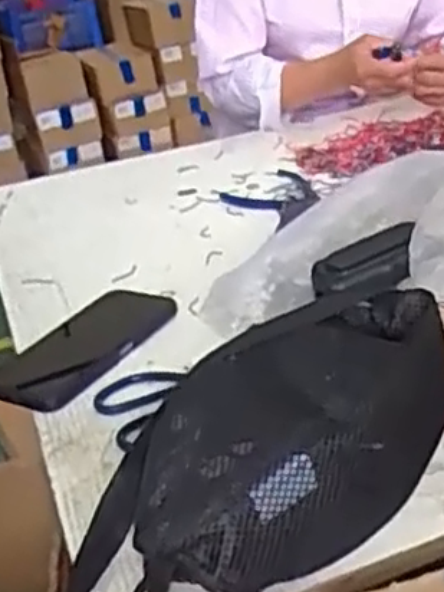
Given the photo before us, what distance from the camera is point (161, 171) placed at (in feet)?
3.91

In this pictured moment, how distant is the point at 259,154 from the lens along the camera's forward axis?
120.7 cm

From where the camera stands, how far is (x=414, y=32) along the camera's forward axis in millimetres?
1374

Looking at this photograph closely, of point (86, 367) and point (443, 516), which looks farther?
point (86, 367)

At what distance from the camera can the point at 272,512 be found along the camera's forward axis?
484 millimetres

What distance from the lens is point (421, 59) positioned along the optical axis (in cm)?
115.5

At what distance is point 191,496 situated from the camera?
0.52m

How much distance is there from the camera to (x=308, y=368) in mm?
556

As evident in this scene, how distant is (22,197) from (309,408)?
28.86 inches

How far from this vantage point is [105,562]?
1.754 ft

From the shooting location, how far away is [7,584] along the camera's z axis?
79.5cm

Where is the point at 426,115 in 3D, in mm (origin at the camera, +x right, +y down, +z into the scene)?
(287, -254, 1237)

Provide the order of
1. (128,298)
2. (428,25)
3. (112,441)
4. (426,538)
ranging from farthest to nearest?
1. (428,25)
2. (128,298)
3. (112,441)
4. (426,538)

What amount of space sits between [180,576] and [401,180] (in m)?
0.49

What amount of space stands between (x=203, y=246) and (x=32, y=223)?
0.831ft

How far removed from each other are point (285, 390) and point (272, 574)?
0.10m

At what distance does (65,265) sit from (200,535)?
543 mm

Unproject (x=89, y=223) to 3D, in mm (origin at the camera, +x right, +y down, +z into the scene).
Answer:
(-157, -88, 1093)

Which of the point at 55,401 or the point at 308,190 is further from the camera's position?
the point at 308,190

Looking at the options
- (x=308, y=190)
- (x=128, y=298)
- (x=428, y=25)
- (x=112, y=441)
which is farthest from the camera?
(x=428, y=25)

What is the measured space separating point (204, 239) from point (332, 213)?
180 mm

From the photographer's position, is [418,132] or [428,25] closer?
[418,132]

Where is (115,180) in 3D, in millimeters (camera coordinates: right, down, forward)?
(-138, -152, 1186)
